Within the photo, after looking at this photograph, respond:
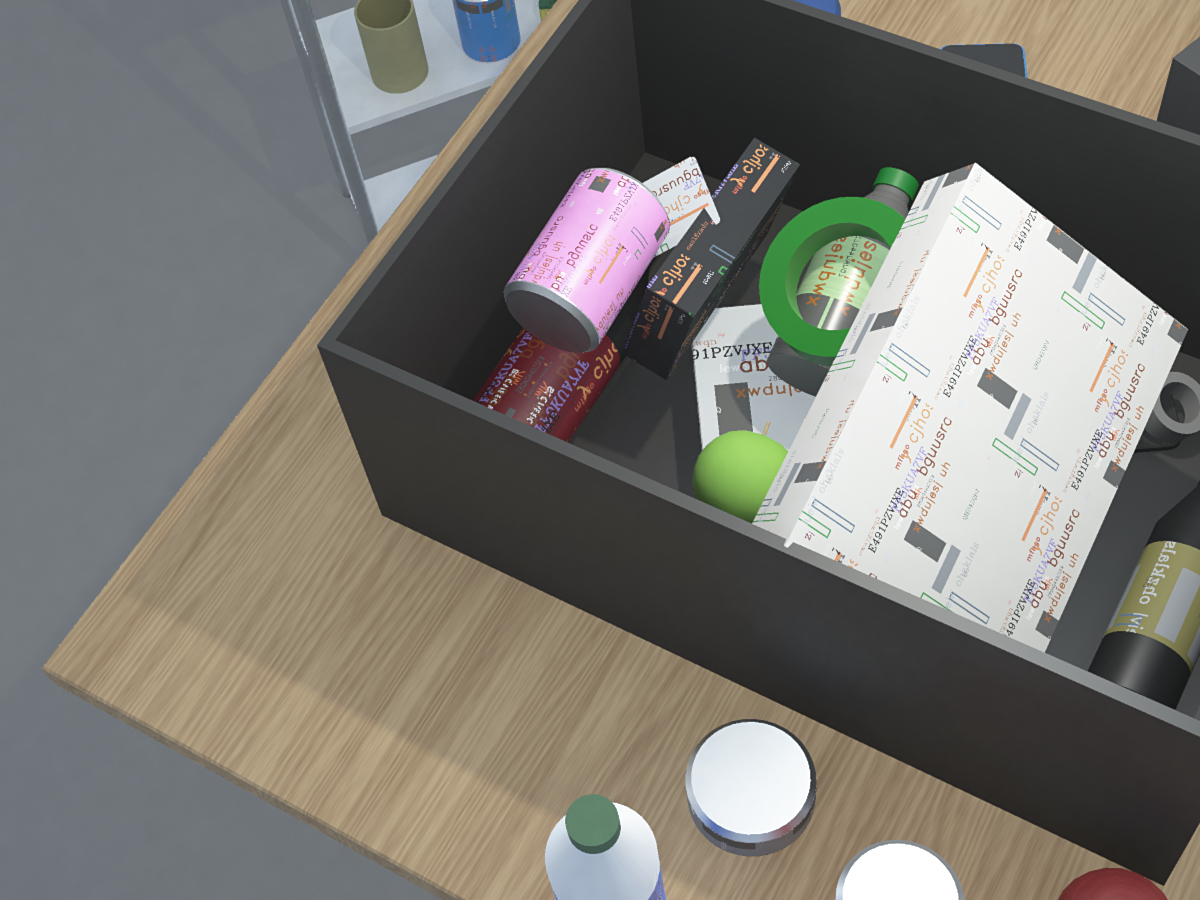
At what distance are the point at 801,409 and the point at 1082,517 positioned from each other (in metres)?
0.226

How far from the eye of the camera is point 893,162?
1336 mm

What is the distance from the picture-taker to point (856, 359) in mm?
1095

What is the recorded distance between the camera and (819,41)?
4.175 ft

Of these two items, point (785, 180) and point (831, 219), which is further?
point (785, 180)

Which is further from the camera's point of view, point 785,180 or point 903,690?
point 785,180

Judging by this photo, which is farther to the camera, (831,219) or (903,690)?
(831,219)

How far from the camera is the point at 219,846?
2.048m

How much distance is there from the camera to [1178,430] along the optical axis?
4.169ft

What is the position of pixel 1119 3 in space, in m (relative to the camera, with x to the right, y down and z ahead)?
(0.446, -0.383, 1.535)

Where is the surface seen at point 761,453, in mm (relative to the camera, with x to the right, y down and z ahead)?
(106, 2, 1168)

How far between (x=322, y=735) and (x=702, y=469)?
1.064 ft

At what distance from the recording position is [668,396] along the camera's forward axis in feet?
4.457

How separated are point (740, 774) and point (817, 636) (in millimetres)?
120

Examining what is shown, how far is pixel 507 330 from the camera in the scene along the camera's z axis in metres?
1.379

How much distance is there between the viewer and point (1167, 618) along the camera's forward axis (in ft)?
3.814

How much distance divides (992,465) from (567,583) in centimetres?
31.4
